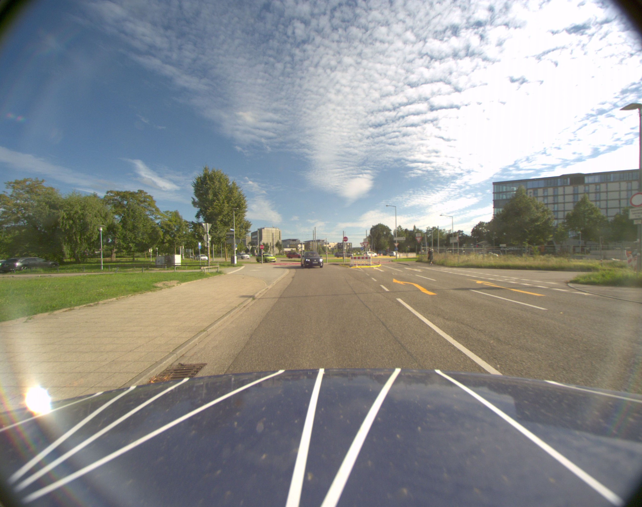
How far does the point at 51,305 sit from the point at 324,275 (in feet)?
40.5

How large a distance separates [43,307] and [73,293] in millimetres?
2774

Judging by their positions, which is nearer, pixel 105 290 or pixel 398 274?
pixel 105 290

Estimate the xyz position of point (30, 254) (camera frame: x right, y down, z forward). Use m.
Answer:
(-39.98, -0.23, 30.87)

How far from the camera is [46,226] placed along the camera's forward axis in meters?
29.8

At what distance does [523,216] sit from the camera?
43.4m

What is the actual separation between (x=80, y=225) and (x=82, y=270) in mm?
12219

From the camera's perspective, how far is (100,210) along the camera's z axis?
32661 millimetres

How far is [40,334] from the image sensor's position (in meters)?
4.60

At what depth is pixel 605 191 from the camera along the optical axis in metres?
79.4

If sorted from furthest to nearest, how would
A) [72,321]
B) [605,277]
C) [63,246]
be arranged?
[63,246] → [605,277] → [72,321]

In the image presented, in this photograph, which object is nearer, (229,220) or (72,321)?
(72,321)

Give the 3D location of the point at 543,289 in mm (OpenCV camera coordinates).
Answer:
(9010, 1372, 9200)

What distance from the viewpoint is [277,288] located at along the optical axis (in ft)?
35.2

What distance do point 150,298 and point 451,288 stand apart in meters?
11.8

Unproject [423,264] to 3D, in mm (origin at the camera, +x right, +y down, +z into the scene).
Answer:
(11662, 938, 25861)

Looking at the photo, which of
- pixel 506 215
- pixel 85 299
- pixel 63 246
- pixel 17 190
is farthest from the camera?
pixel 506 215

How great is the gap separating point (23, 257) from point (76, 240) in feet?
19.1

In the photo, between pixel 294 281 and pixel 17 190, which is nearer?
pixel 294 281

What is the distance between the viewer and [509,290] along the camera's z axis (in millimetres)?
9020

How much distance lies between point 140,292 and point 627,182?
442 ft

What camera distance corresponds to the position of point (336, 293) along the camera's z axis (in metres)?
8.89

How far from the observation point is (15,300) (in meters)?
6.80
